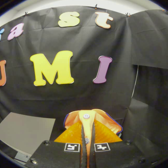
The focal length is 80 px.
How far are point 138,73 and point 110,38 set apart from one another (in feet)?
1.542

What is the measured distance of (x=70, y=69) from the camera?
678 mm

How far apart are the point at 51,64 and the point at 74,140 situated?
2.176 ft

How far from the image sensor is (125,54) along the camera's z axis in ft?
2.209

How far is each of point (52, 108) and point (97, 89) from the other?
1.647 feet

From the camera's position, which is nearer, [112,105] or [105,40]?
[105,40]

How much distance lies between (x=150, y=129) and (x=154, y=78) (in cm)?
56.7

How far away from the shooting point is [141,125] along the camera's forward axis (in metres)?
0.602

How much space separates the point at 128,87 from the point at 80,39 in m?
0.683

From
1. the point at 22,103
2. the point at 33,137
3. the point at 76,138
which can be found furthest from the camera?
the point at 22,103

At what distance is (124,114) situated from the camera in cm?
80.5

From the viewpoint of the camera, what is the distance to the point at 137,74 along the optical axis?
711 mm

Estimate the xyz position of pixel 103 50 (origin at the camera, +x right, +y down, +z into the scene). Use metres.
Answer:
(0.167, -0.341, 0.665)

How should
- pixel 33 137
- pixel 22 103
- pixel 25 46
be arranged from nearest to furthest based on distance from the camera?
pixel 33 137
pixel 25 46
pixel 22 103

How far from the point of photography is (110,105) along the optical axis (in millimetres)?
847

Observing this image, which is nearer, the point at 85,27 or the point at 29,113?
the point at 85,27

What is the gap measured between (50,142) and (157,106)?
787 millimetres

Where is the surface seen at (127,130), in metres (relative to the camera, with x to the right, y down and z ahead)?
(0.497, 0.623, 0.736)

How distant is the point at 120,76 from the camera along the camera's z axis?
0.756m

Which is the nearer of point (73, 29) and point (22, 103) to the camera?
point (73, 29)

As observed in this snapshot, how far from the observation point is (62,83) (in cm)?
70.5

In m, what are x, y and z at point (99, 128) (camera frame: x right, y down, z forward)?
(0.023, 0.077, 0.109)

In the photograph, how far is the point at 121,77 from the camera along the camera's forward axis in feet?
2.486
